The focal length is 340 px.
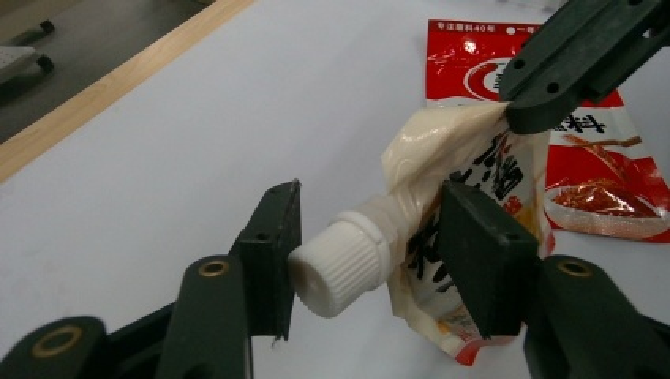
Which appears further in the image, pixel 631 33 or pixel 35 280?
pixel 35 280

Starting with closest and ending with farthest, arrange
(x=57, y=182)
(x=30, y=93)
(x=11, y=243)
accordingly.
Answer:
1. (x=11, y=243)
2. (x=57, y=182)
3. (x=30, y=93)

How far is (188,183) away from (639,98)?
14.76 inches

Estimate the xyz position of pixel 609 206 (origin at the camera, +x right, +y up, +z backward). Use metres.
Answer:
(0.174, -0.011, -0.216)

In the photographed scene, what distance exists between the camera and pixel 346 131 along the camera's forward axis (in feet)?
0.953

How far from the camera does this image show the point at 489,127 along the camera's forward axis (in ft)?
0.331

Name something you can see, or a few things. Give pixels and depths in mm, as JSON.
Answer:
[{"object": "ribbed white screw cap", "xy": [340, 266], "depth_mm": 86}]

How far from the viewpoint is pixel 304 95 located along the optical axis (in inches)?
12.68

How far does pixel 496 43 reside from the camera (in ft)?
1.067

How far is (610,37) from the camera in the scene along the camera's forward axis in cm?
8.7

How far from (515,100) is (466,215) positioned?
0.134 feet

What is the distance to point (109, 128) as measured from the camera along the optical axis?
12.75 inches

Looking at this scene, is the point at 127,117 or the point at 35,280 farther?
the point at 127,117

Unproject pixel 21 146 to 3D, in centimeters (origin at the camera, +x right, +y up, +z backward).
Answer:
(-32.2, 4.5, -34.9)

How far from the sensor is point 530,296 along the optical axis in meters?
0.069

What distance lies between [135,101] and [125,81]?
0.076m

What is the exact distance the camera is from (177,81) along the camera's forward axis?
35.3 centimetres

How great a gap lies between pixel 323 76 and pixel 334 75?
11 mm
